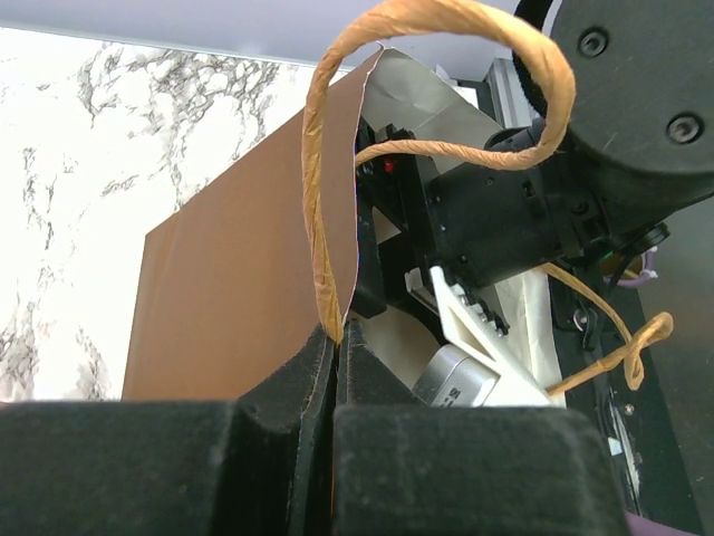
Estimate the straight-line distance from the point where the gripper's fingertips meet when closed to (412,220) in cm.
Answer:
5.9

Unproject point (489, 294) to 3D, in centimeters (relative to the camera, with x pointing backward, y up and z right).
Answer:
(-20.6, -1.0, 6.1)

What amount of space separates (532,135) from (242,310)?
0.454 ft

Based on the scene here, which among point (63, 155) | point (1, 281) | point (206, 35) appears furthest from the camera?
point (206, 35)

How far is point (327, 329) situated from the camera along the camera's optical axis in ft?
0.405

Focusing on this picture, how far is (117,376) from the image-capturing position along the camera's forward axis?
38.0cm

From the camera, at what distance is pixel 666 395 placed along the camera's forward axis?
18.03 inches

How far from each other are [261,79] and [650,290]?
1.766 ft

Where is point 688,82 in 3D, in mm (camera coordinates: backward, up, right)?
(-89, 39, 68)

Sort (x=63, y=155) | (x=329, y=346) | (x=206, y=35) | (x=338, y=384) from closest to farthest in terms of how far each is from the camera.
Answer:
(x=338, y=384) → (x=329, y=346) → (x=63, y=155) → (x=206, y=35)

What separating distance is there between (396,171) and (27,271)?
1.279 feet

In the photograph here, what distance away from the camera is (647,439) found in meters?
0.435

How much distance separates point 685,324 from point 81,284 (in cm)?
64.6

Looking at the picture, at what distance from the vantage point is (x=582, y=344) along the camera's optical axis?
1.526 feet

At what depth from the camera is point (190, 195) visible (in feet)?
1.524

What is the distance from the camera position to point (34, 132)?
0.464 m

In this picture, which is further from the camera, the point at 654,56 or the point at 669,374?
the point at 669,374

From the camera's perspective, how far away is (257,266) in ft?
0.597

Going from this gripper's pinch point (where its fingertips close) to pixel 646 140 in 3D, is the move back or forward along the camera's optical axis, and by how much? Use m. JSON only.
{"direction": "back", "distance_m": 0.056}

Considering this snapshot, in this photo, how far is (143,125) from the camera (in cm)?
49.1

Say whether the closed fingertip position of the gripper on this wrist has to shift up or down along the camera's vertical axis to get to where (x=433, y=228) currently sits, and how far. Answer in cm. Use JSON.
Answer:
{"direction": "up", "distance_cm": 3.7}

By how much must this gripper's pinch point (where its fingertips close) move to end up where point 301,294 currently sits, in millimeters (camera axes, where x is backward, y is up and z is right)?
(-3, 11, -14)

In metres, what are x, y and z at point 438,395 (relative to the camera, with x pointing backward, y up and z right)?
(-0.140, -0.039, 0.025)

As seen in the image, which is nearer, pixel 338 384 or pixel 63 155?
pixel 338 384

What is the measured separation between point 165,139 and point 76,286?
18.9 centimetres

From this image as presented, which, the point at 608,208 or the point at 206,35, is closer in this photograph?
the point at 608,208

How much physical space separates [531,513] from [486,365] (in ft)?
0.379
